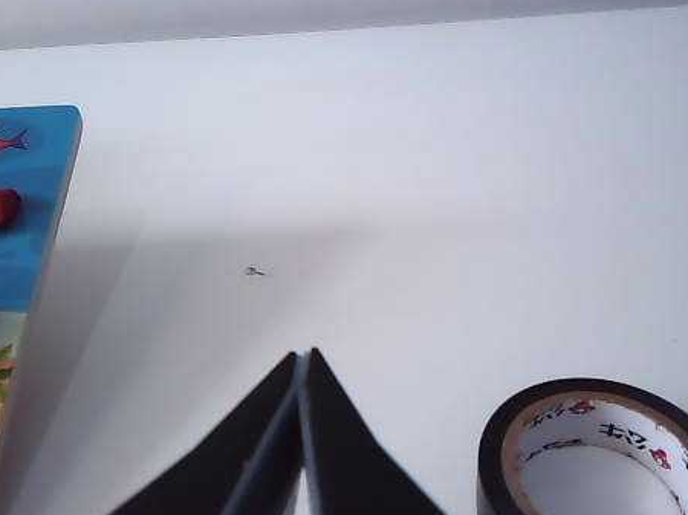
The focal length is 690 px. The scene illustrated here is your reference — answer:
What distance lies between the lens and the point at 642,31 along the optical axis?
487 millimetres

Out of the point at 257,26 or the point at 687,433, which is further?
the point at 257,26

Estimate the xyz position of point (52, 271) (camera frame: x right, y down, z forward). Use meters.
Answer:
(-0.126, 0.006, 0.303)

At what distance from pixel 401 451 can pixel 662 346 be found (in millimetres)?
103

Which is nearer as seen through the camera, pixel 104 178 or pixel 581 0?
pixel 104 178

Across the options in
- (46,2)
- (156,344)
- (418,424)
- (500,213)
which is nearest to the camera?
(418,424)

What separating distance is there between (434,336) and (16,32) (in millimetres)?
471

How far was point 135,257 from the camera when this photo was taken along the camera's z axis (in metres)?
0.305

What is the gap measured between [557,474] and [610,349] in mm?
62

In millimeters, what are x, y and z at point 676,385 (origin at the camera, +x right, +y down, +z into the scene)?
(110, 42, 231)

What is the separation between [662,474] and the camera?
197mm

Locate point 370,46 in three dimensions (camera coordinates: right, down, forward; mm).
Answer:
(19, -151, 497)

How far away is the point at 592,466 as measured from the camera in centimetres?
20.4

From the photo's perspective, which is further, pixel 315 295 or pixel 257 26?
pixel 257 26

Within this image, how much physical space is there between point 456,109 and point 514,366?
20.9cm

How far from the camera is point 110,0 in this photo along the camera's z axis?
1.783 ft

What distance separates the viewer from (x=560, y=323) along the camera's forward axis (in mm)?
258

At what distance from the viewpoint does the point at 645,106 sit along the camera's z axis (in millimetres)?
396

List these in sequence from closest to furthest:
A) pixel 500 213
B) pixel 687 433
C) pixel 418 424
pixel 687 433 < pixel 418 424 < pixel 500 213

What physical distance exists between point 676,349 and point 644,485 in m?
0.065

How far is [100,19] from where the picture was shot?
55.2cm

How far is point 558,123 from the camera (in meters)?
0.387

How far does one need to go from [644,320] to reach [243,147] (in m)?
0.227
